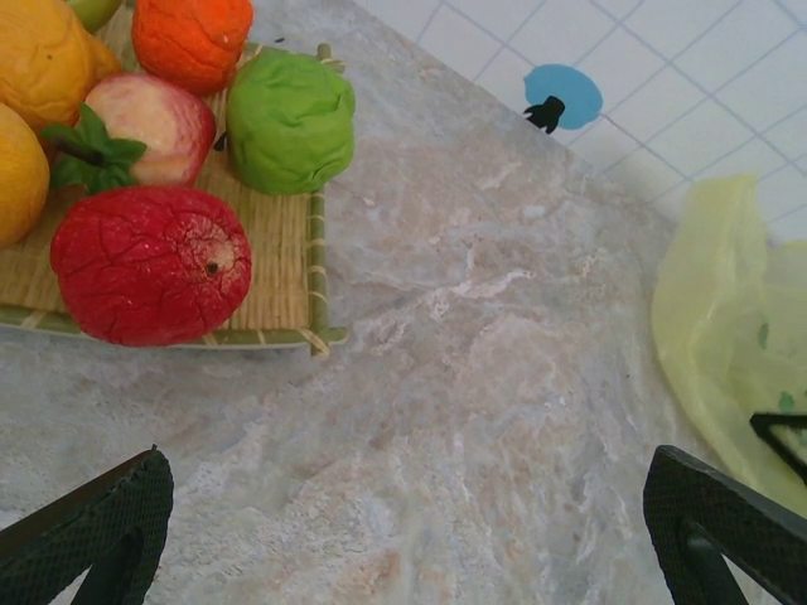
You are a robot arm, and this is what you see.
<question>Which side of the frame, left or right, would you cut away to lose the red fruit at pixel (153, 264) while keeping the green fruit at pixel (290, 106)?</question>
<answer>left</answer>
<question>Suppose a cable pulls the red fruit at pixel (153, 264) and the orange fruit at pixel (189, 43) toward the lens at the same speed. Does the orange fruit at pixel (189, 43) arrive first?</question>
<answer>no</answer>
<question>In a list sorted by increasing x-coordinate, would an object exactly at the image centre come after or before the plastic bag at pixel (729, 299)?</question>
<answer>before</answer>
<question>To turn away from the red fruit at pixel (153, 264), should the wrist camera pan right or left?</question>
<answer>right</answer>
<question>From the camera's own point of view, is the plastic bag at pixel (729, 299) toward its right or left?</question>
<answer>right</answer>
<question>If horizontal pixel positions are counted from the image's left edge, is the green fruit at pixel (290, 106)'s value larger or smaller than the gripper's?</question>
<answer>smaller</answer>
